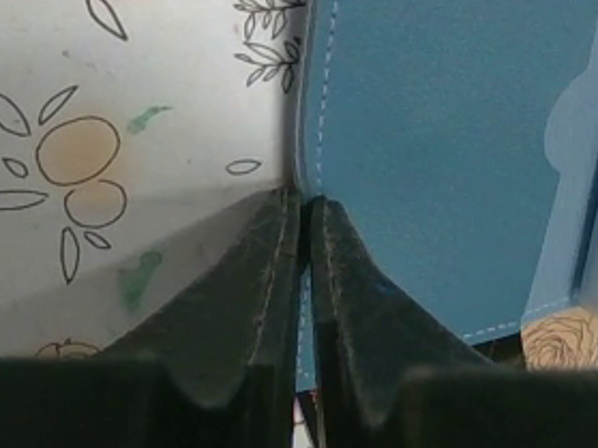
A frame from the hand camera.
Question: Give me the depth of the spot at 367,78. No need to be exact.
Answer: ~14 centimetres

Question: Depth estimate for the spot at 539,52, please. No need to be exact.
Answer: ~15 centimetres

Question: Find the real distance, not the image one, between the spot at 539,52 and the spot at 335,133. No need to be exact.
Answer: ~4 centimetres

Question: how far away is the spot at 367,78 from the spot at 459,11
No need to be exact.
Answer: ~2 centimetres

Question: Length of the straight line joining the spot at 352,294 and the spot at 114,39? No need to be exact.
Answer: ~6 centimetres

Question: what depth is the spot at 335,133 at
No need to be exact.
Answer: ~14 centimetres

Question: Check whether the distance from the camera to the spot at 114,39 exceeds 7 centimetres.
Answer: yep

